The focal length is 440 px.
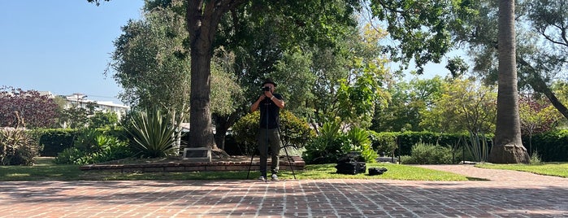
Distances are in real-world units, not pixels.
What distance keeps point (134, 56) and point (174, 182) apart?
11711mm

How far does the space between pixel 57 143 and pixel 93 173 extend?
65.9ft

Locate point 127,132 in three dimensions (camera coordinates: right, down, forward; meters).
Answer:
(-4.73, 0.73, 13.29)

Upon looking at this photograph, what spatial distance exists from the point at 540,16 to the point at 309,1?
13.5 metres

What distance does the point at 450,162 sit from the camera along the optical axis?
15.9m

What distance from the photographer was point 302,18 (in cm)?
1241

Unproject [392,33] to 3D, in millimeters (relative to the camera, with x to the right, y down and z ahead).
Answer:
(2913, -2011, 11727)

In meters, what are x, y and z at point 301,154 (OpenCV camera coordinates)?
(0.61, 1.65, 15.74)

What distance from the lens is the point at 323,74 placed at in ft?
78.0

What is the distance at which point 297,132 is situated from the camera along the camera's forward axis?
13.2 metres

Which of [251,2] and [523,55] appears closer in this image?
[251,2]

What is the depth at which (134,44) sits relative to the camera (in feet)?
57.1

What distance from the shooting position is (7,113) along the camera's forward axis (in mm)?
34969

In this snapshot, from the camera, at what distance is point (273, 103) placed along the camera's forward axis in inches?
313

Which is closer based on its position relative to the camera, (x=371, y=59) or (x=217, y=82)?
(x=217, y=82)

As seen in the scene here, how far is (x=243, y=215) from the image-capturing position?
428cm

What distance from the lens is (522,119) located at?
79.3 feet

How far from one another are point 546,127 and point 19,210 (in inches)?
1130

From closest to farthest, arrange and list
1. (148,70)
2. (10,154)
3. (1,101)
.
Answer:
(10,154)
(148,70)
(1,101)

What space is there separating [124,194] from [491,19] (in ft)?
59.8

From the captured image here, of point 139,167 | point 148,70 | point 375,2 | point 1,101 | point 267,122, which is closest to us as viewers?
point 267,122

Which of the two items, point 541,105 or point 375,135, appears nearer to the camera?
point 375,135

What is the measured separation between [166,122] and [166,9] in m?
6.34
